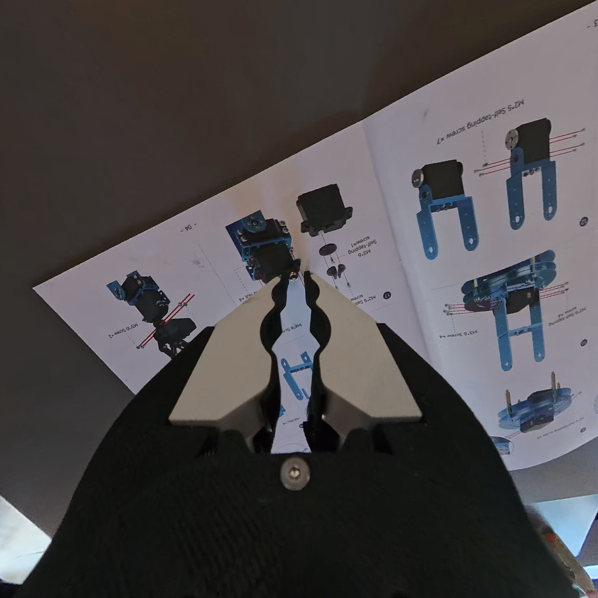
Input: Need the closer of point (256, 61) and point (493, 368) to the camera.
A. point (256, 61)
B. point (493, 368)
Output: A. point (256, 61)
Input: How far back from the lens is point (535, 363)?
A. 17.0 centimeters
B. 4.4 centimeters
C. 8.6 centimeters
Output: A. 17.0 centimeters
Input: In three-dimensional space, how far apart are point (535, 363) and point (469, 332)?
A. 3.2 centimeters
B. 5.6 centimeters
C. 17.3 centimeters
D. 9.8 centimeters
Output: B. 5.6 centimeters
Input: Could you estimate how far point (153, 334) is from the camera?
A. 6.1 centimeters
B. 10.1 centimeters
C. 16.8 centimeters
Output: C. 16.8 centimeters
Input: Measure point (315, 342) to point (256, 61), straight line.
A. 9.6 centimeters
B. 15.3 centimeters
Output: B. 15.3 centimeters
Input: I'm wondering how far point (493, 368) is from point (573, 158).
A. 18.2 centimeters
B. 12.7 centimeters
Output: B. 12.7 centimeters
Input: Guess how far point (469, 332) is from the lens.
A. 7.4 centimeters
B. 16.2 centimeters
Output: B. 16.2 centimeters
